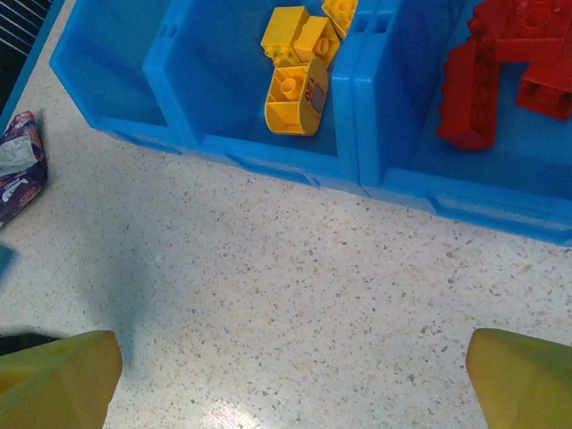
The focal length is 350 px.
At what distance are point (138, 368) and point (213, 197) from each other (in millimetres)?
177

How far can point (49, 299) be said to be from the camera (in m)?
0.415

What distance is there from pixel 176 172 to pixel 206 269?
11.6 cm

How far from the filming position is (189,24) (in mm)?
249

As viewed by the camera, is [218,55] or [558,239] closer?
[558,239]

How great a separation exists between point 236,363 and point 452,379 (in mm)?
160

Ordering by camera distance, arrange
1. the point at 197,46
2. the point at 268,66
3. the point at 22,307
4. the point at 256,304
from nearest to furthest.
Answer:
1. the point at 197,46
2. the point at 256,304
3. the point at 268,66
4. the point at 22,307

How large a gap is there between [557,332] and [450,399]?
7.2 cm

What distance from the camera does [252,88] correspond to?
0.318 meters

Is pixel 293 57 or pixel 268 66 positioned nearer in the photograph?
pixel 293 57

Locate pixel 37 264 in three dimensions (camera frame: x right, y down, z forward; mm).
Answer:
(-322, 60, 446)

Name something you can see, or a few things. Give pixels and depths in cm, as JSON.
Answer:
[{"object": "purple crinkled packet", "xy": [19, 169], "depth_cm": 48.1}, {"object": "blue containers", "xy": [357, 169], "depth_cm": 20.7}]

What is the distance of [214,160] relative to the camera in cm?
30.4

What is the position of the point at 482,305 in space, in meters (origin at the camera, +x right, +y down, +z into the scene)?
(0.122, 0.054, 0.217)

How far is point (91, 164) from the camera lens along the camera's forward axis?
44.6 centimetres

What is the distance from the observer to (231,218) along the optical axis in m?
0.322

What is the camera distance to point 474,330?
215mm

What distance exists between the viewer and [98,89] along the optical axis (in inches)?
13.95
